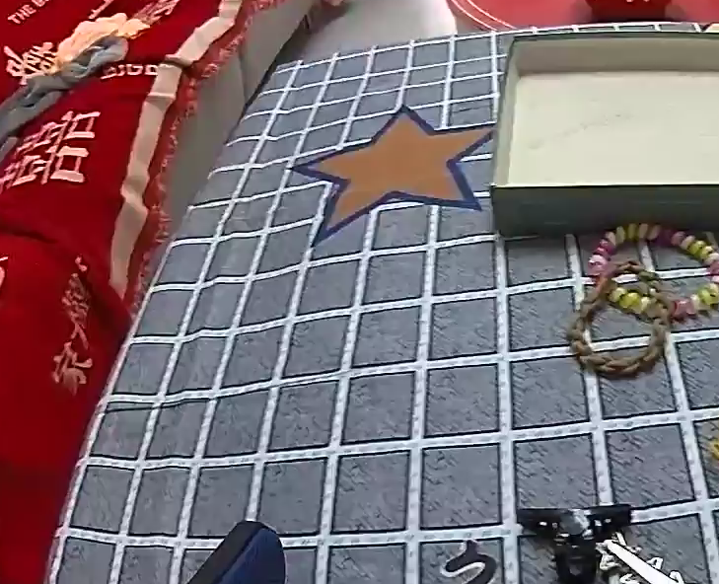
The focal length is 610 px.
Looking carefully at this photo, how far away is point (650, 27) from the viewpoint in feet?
1.613

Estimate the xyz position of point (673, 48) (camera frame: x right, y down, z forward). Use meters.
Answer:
(0.233, -0.201, 0.409)

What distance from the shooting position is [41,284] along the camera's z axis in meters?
0.809

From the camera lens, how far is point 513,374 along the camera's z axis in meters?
0.269

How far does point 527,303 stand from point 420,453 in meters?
0.095

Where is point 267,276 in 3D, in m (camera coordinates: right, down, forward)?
(-0.057, -0.010, 0.375)

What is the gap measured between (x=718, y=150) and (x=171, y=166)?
102.0 centimetres

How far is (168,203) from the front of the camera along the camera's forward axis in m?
1.143

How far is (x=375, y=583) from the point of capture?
0.725ft

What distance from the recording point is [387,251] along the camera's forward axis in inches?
13.99

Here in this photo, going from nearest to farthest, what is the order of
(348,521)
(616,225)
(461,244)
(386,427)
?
(348,521) < (386,427) < (616,225) < (461,244)

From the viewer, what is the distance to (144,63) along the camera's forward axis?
116.9 centimetres

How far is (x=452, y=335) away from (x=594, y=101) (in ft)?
0.761

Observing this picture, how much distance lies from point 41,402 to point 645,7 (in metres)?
1.006

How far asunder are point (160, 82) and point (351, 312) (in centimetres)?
101.4

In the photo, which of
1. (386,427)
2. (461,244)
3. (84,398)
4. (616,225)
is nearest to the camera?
(386,427)

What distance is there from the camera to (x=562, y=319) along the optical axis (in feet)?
0.922

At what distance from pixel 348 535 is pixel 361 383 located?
3.04 inches

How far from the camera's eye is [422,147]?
423 mm

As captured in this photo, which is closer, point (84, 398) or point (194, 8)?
point (84, 398)

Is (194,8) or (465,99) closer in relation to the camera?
(465,99)

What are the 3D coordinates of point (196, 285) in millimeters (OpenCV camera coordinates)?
(-108, -6, 392)
